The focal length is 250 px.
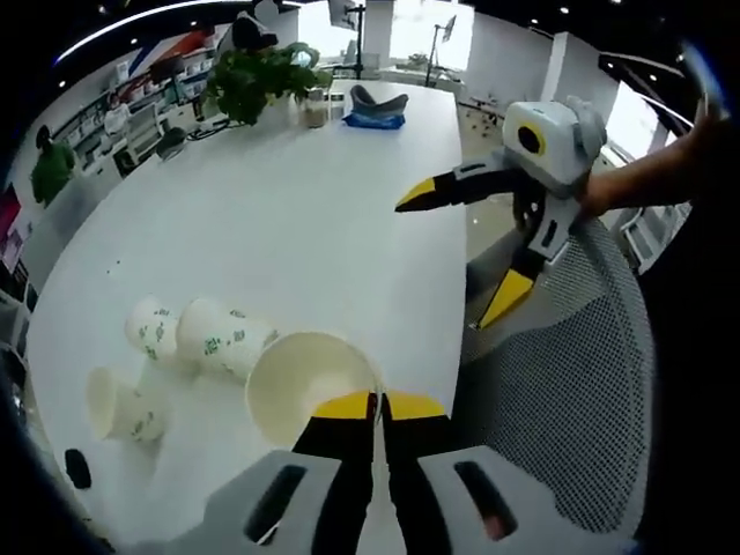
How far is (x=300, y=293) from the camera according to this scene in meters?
0.28

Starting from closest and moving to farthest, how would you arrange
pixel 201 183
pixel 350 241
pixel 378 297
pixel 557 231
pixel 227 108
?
1. pixel 557 231
2. pixel 378 297
3. pixel 350 241
4. pixel 201 183
5. pixel 227 108

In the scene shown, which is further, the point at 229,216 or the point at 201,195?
the point at 201,195

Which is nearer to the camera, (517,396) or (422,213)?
(517,396)

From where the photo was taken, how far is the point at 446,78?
90.69 inches

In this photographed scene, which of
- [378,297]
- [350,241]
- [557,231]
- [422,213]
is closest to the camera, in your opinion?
[557,231]

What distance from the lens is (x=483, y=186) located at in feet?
0.70

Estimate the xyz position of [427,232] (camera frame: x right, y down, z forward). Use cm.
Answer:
(7.6, -6.4, 35.0)

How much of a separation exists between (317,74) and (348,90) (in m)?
0.68

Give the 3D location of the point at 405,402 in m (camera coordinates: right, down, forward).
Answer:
(0.013, 0.054, 0.095)

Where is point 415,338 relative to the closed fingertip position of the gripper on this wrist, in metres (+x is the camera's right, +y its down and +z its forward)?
(0.045, 0.015, 0.127)

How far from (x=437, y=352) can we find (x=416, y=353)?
0.02 metres

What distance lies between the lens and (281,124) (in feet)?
2.02

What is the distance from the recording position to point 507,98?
334.0cm

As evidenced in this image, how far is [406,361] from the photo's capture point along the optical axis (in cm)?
23.5

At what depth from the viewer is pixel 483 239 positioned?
1595mm

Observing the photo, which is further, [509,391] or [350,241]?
[350,241]

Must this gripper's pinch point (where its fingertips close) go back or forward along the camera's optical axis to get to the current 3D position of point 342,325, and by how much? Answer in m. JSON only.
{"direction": "forward", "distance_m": 0.132}

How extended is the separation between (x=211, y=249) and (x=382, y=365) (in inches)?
11.77

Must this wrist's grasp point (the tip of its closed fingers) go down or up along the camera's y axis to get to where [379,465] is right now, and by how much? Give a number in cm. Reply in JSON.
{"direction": "down", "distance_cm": 11.8}

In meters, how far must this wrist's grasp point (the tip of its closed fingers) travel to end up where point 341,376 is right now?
0.02

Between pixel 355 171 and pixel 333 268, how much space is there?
0.806 feet

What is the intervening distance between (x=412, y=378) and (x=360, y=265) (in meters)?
0.15

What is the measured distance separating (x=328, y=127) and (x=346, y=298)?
1.910ft

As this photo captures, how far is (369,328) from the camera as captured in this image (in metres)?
0.26

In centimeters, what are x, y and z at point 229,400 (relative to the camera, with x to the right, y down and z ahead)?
(-14.8, 12.6, 19.2)

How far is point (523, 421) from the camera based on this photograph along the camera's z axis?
0.18 metres
